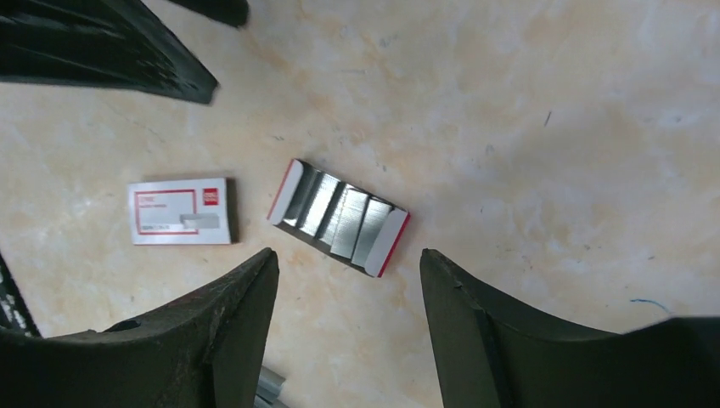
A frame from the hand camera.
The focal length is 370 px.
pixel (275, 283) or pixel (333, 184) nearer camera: Pixel (275, 283).
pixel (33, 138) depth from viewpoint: 25.1 centimetres.
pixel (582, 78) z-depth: 17.6 centimetres.
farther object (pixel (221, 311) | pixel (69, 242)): Pixel (69, 242).
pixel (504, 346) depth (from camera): 6.8 centimetres.
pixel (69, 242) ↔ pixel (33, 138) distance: 7.6 centimetres.
